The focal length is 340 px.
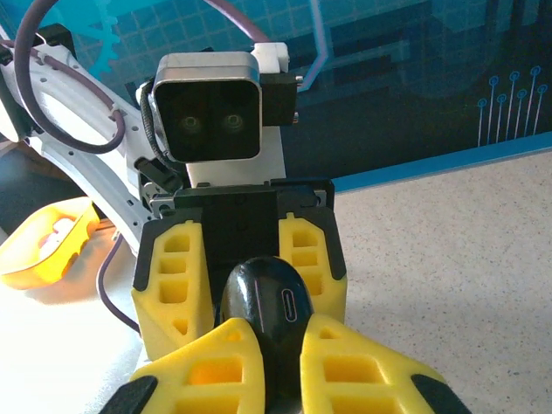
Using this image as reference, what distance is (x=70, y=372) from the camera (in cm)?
50.4

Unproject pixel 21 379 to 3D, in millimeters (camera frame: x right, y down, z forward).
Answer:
(-389, 264, 516)

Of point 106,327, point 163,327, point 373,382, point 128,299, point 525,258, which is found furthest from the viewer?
point 128,299

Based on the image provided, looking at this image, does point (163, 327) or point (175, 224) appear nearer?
point (163, 327)

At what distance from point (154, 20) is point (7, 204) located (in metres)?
1.772

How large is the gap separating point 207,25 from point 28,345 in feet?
2.062

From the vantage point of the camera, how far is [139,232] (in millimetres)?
406

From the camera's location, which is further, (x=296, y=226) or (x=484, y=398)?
(x=484, y=398)

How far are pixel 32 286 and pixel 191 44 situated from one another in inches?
22.26

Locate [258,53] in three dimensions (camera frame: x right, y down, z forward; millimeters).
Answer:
(-8, -72, 161)

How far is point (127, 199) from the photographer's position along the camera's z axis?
1.310ft

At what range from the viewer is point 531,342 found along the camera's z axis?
14.83 inches

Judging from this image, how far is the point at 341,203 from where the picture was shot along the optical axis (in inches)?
26.58

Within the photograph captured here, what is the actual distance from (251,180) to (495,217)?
51.0cm

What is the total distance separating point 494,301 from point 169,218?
0.439 meters

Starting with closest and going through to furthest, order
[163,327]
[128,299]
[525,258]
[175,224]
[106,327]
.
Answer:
[163,327]
[175,224]
[525,258]
[106,327]
[128,299]

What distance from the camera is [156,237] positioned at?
14.5cm

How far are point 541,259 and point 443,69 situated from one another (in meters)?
0.381

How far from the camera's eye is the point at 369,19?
59.3 cm

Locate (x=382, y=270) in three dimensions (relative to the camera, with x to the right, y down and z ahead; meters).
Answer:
(0.160, 0.095, 0.513)

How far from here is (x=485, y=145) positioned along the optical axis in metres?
0.729

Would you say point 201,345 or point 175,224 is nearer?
point 201,345

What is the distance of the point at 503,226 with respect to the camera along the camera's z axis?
52.1 cm
